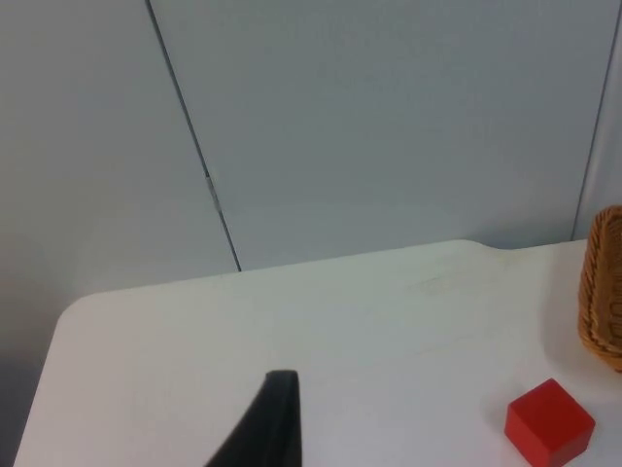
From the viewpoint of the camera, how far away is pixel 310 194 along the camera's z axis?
0.634 meters

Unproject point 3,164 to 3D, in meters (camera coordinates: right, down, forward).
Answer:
(-0.298, -0.076, 0.575)

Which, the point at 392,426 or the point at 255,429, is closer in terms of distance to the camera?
the point at 255,429

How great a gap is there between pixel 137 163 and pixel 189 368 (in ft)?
0.704

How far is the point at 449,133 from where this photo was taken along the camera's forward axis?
0.594m

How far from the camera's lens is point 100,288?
712 millimetres

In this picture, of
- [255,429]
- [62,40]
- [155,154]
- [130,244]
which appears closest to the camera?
[255,429]

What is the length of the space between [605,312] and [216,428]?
381mm

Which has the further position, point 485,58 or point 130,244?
point 130,244

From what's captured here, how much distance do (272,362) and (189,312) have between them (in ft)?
0.419

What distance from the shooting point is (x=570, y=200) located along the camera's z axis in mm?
676

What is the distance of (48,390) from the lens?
0.625 meters

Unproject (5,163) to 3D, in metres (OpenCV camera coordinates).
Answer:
(-0.295, -0.077, 0.575)

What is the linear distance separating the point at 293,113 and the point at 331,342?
23.7 centimetres

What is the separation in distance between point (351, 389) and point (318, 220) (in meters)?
0.191

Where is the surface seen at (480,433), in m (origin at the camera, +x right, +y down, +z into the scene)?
(0.146, 0.166, 0.528)

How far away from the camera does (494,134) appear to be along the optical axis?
0.600 m

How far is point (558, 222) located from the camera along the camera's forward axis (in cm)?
69.9

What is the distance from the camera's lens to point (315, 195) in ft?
2.086

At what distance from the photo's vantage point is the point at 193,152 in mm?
583

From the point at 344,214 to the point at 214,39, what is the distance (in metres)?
0.241

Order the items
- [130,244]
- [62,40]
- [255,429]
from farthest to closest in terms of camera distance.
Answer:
1. [130,244]
2. [62,40]
3. [255,429]

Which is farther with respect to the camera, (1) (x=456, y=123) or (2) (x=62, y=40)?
(1) (x=456, y=123)
